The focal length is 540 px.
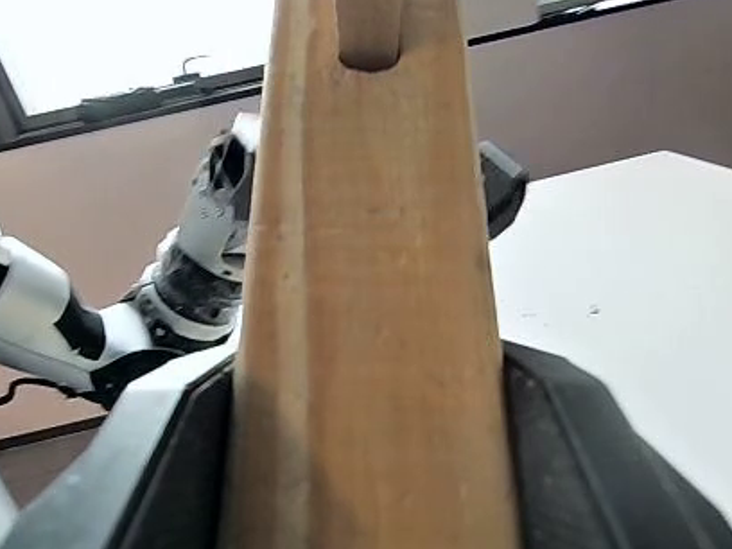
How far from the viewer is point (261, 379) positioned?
0.082 m

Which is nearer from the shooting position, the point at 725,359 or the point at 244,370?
the point at 244,370

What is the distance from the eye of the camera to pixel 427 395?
0.079 meters

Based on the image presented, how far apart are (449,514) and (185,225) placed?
321 mm

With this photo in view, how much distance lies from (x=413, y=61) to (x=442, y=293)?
0.162 feet

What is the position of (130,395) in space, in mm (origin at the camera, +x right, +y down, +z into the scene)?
(-32, 17, 74)

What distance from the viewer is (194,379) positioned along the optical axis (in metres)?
0.078

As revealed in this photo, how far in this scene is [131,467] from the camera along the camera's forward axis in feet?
0.202

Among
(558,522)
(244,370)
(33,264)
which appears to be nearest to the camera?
(558,522)

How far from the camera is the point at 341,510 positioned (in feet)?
0.235

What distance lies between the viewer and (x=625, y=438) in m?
0.061

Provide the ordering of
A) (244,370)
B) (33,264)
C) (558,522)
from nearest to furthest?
(558,522) < (244,370) < (33,264)

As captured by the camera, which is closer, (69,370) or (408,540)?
(408,540)

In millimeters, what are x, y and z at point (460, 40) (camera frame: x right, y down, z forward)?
(19, -46, 111)

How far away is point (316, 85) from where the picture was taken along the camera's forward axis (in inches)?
4.24

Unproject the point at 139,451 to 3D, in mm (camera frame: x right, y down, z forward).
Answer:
(-26, 21, 64)

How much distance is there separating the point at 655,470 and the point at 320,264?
5.7 cm

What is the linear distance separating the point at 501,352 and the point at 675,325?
1.543ft

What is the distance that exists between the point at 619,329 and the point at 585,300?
63 millimetres

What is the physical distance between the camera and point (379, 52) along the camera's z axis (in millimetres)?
108

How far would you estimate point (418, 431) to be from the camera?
0.250ft

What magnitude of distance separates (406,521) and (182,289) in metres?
0.335
